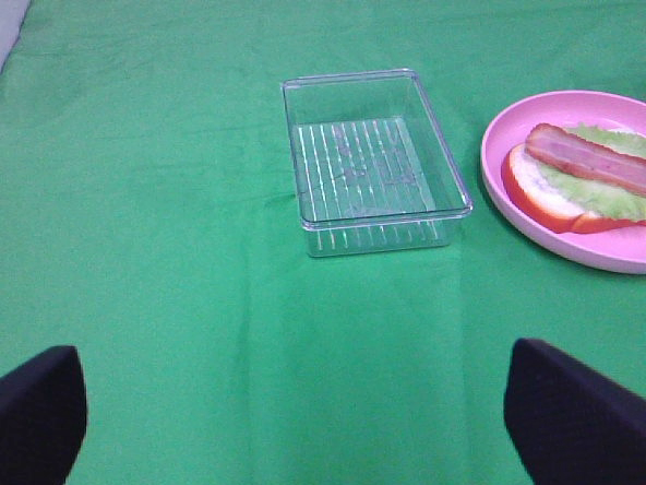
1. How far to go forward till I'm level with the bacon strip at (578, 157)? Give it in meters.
about 0.357 m
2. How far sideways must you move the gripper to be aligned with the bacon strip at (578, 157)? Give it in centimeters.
25.0 cm right
